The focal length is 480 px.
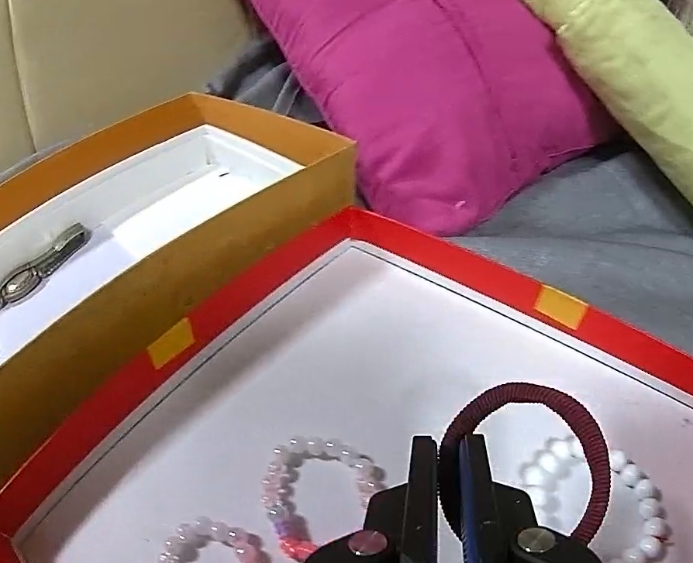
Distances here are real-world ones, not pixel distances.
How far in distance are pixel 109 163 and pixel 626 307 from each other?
39.4 cm

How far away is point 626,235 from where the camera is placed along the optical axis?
0.33 m

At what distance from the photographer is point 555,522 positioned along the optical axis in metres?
0.16

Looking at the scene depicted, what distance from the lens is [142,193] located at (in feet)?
1.11

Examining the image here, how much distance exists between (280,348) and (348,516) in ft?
0.31

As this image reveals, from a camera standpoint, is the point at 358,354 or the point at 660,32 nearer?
the point at 358,354

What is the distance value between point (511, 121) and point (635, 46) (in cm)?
12.0

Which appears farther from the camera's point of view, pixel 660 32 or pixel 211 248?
pixel 660 32

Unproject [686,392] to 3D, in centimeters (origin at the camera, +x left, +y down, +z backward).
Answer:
(-17.2, 5.5, -19.3)

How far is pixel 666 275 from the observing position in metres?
0.29

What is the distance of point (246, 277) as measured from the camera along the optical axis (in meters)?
0.24

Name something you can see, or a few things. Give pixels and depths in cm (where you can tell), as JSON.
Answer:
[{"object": "maroon coiled hair band", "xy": [546, 454]}, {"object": "red shallow box", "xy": [666, 350], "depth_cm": 19.3}]

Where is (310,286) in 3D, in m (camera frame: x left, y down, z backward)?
(0.021, 0.002, -0.270)

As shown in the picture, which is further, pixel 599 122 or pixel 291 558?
pixel 599 122

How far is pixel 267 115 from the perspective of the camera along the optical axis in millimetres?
331

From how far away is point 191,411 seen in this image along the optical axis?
209 mm

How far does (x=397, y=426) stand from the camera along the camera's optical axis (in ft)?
0.66

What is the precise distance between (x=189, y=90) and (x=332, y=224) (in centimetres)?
24.9
